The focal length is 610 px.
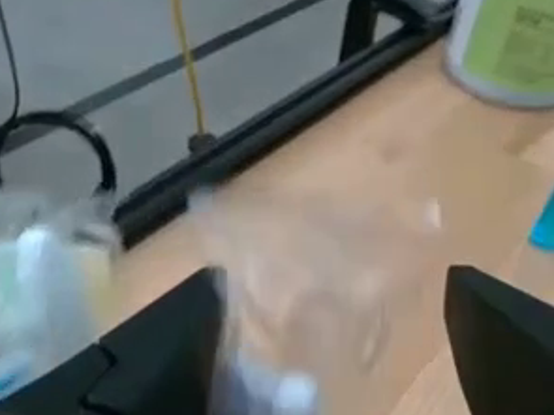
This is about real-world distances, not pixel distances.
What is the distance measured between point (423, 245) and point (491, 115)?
154 millimetres

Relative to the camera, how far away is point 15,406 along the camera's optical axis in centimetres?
6.1

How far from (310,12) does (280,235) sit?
213.4cm

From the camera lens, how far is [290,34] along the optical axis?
86.70 inches

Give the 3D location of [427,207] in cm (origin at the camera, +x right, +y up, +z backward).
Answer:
(9.3, 0.0, -37.8)

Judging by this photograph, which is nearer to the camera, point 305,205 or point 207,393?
point 207,393

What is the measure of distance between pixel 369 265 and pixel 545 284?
0.327 ft

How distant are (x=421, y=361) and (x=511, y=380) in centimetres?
22.6

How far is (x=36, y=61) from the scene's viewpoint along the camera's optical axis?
196.9 centimetres

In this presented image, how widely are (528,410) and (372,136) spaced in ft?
1.17

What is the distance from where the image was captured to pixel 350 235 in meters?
0.36

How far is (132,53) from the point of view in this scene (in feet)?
6.72

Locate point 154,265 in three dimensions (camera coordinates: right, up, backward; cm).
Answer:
(-6.5, -3.1, -32.7)

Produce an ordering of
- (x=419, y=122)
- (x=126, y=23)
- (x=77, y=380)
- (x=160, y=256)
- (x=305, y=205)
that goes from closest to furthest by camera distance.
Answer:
(x=77, y=380) → (x=160, y=256) → (x=305, y=205) → (x=419, y=122) → (x=126, y=23)

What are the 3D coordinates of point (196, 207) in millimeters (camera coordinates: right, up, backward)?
(-48, 0, -361)

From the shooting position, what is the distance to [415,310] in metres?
0.32

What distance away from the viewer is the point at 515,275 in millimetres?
344

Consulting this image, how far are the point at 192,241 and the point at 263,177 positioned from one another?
0.227 ft

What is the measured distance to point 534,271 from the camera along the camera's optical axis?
348mm

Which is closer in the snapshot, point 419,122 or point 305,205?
point 305,205

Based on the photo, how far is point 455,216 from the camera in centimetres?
37.4

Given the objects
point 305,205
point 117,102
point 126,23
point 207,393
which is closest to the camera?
point 207,393

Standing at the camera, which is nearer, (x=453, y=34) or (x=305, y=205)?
(x=305, y=205)
